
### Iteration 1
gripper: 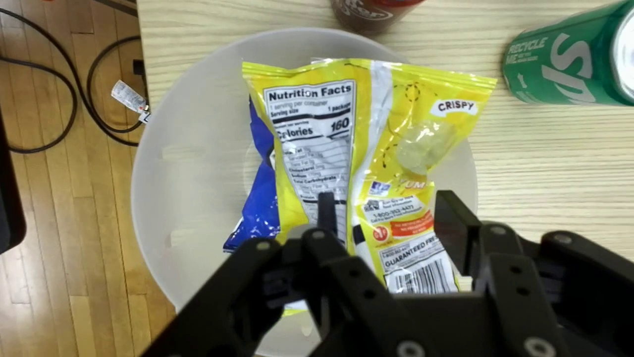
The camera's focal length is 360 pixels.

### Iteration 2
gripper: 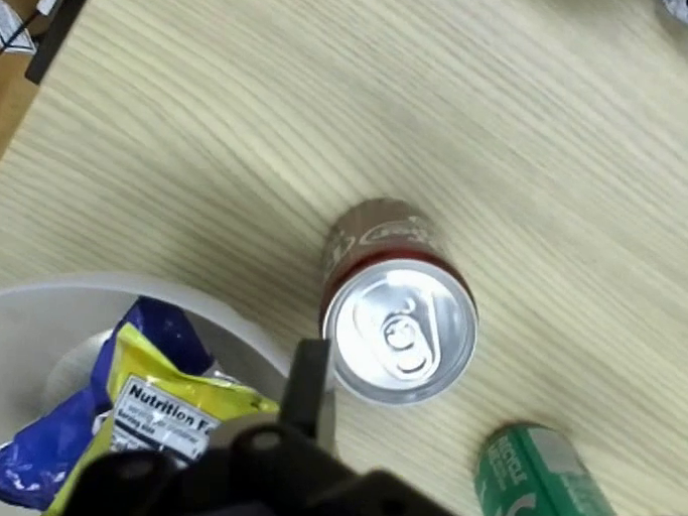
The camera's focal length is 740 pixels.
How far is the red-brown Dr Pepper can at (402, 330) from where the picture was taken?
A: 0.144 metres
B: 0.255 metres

B

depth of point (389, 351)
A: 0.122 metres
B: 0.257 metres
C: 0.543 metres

B

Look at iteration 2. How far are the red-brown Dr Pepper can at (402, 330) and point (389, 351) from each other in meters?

0.009 metres

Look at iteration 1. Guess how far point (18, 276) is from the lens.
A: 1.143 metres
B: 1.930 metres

A

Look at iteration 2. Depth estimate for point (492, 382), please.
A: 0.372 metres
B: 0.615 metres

A

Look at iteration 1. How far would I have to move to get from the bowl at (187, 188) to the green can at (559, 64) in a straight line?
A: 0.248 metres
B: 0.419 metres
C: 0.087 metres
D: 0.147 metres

A

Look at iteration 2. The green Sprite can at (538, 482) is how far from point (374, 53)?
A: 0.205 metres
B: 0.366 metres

A

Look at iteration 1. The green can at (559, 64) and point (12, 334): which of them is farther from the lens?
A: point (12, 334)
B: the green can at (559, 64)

A

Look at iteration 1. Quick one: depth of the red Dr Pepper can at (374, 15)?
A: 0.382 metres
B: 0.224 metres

B

